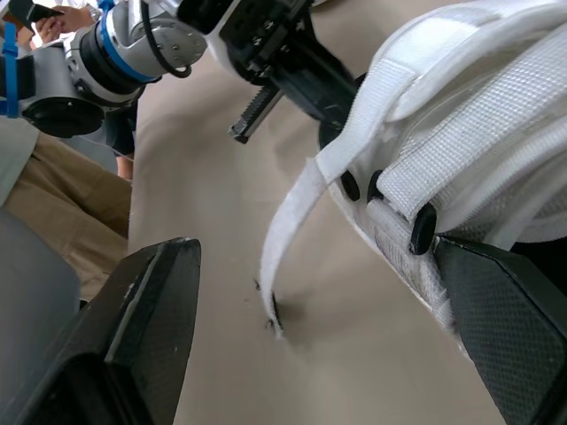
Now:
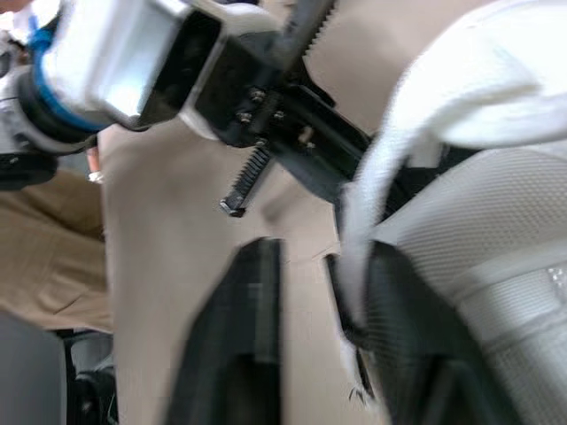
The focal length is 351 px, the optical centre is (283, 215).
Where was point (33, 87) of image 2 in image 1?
[98, 39]
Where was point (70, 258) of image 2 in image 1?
[89, 241]
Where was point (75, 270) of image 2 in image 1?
[92, 252]
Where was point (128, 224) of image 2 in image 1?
[153, 175]
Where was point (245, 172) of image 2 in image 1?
[260, 104]
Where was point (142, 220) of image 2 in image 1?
[166, 171]
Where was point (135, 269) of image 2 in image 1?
[155, 208]
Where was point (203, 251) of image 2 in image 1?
[216, 187]
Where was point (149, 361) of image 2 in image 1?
hidden
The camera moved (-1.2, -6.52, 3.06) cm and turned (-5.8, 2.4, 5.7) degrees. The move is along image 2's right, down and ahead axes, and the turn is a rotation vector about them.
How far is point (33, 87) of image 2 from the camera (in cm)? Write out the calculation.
Same point in image 1: (98, 39)
Lens distortion: small
Without the rotation = (98, 39) rotated by (5.8, -2.4, -5.7) degrees = (47, 9)
Shift in y = 9 - 87 = -78 px
Pixels from centre = 9 - 215 = -206 px
Depth = (focal length × move down - pixels from centre × move ahead) / shift = (351 × (-6.52) - (-206) × 3.06) / (-78) = (-2288.52 - (-630.36)) / (-78) = -1658.16 / (-78) = 21.3 cm
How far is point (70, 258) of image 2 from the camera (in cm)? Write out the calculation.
Same point in image 1: (89, 241)
Lens distortion: small
Without the rotation = (89, 241) rotated by (5.8, -2.4, -5.7) degrees = (72, 226)
Shift in y = 226 - 258 = -32 px
Pixels from centre = 226 - 215 = 11 px
Depth = (focal length × move down - pixels from centre × move ahead) / shift = (351 × (-6.52) - 11 × 3.06) / (-32) = (-2288.52 - 33.66) / (-32) = -2322.18 / (-32) = 72.6 cm
